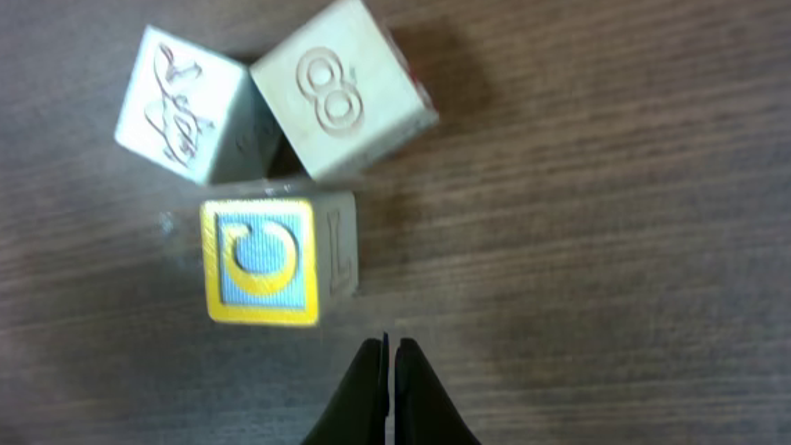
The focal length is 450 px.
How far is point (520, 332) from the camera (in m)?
0.121
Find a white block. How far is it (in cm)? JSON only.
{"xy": [349, 104], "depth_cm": 9.6}
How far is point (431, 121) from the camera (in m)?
0.114
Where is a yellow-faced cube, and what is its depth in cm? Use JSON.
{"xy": [279, 241], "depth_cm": 10.3}
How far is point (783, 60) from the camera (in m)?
0.102
